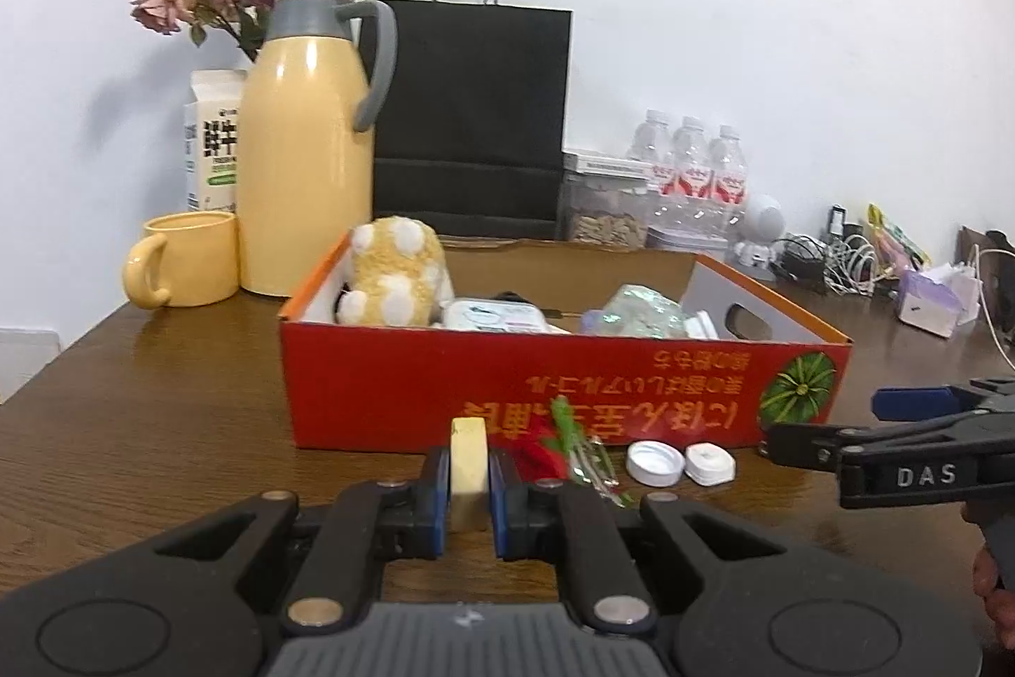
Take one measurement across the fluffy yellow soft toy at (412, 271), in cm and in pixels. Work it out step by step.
True span: about 6.3 cm
Edge pixels: (351, 271), (447, 271)
Span in the image = 447 - 351 = 96 px
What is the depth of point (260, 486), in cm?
22.8
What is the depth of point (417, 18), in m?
0.54
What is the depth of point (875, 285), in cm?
71.9
